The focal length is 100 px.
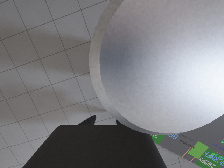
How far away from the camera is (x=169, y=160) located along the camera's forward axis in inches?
7.72

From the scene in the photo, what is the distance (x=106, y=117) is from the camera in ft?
0.59

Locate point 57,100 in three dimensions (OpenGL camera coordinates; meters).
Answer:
(-0.096, -0.029, -0.174)

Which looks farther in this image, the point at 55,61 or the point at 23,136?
the point at 23,136

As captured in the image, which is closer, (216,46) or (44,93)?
(216,46)

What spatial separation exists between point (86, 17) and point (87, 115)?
162mm

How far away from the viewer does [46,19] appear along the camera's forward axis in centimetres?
14.8

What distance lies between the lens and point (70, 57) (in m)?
0.16

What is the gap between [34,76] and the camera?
165 millimetres

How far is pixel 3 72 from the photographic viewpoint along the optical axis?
165 millimetres

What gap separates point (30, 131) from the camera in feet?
0.61

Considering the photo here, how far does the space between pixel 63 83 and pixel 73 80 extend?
0.063 ft

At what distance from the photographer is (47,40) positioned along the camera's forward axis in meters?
0.15

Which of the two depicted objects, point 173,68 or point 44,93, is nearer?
point 173,68

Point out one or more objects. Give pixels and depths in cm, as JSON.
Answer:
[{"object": "can", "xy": [160, 63], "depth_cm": 2.8}]

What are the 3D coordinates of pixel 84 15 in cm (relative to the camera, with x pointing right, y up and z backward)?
(-4.0, 10.2, -14.6)

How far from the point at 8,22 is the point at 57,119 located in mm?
173

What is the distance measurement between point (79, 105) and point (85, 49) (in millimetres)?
97
